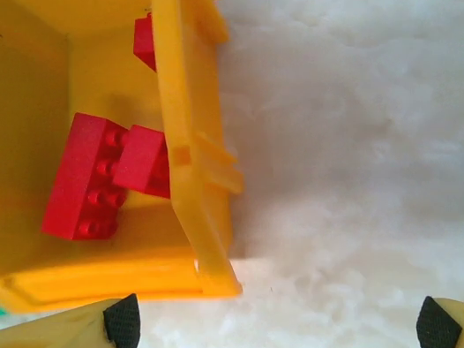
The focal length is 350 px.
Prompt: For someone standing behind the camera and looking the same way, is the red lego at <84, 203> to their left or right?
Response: left

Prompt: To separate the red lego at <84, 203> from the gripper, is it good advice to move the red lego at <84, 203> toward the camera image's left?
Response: yes

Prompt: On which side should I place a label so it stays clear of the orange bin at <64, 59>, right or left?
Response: right

